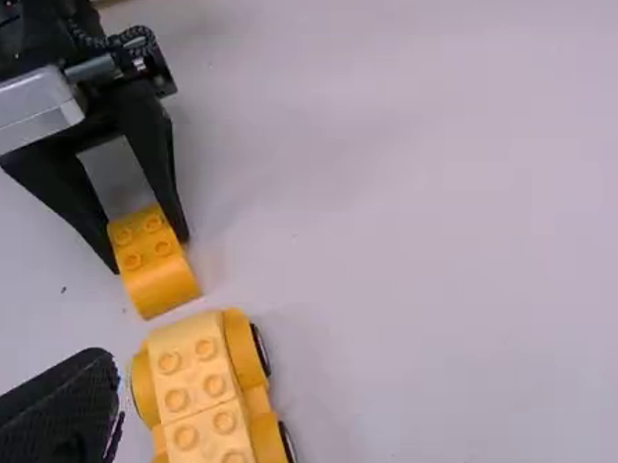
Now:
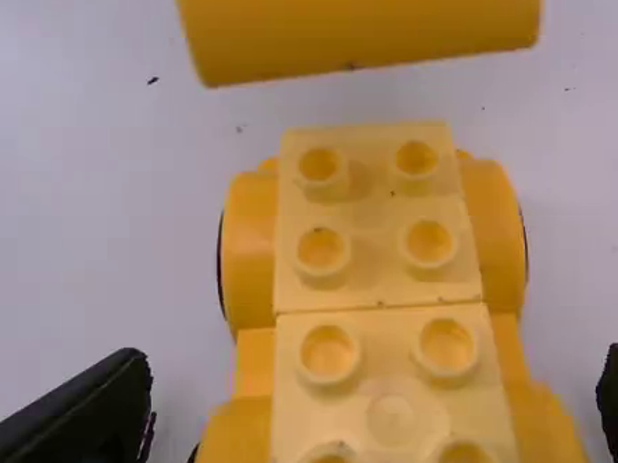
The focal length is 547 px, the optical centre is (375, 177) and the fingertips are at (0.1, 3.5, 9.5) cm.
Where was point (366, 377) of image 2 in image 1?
[198, 439]
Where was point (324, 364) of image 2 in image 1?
[183, 439]
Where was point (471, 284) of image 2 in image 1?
[230, 393]
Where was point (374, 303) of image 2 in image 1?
[197, 411]
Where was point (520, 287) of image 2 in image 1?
[259, 376]
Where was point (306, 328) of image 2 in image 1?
[174, 428]
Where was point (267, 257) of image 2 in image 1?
[153, 398]
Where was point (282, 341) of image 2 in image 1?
[167, 435]
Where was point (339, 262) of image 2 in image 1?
[181, 400]
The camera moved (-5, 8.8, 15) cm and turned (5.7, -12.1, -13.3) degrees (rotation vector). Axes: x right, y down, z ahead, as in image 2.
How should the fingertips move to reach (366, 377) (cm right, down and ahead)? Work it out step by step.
Match in image 1: (198, 439)
Lens distortion: small
Corrected for the turn = (198, 439) rotated by (-5.7, 12.1, 13.3) degrees = (252, 457)
Shift in x = 252 - 366 = -114 px
Pixels from centre = 252 - 375 = -123 px
Depth = (focal length * move right - pixels from centre * move ahead) / shift = (547 * (-5) - (-123) * 15) / (-114) = (-2735 - (-1845)) / (-114) = -890 / (-114) = 7.8 cm
Right of the camera = (x - centre x) * depth / focal length = (366 - 375) * 7.8 / 547 = -0.1 cm
Down from the camera = (y - centre y) * depth / focal length = (377 - 177) * 7.8 / 547 = 2.9 cm
Offset = (right, down, depth) - fingertips = (-0.1, 2.9, 7.8) - (0.1, 3.5, 9.5) = (-0.2, -0.6, -1.7) cm
Is that point where the fingertips would close? maybe
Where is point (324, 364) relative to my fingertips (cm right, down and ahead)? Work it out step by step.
Match in image 1: (183, 439)
Lens distortion: small
Corrected for the turn = (183, 439) rotated by (-5.7, 12.1, 13.3) degrees = (239, 452)
Shift in y = 452 - 364 = 88 px
Pixels from centre = 452 - 177 = 275 px
Depth = (focal length * move down - pixels from centre * move ahead) / shift = (547 * 8.8 - 275 * 15) / 88 = (4813.6 - 4125) / 88 = 688.6 / 88 = 7.8 cm
Right of the camera = (x - centre x) * depth / focal length = (324 - 375) * 7.8 / 547 = -0.7 cm
Down from the camera = (y - centre y) * depth / focal length = (364 - 177) * 7.8 / 547 = 2.7 cm
Offset = (right, down, depth) - fingertips = (-0.7, 2.7, 7.8) - (0.1, 3.5, 9.5) = (-0.8, -0.8, -1.7) cm
Is that point where the fingertips would close? maybe
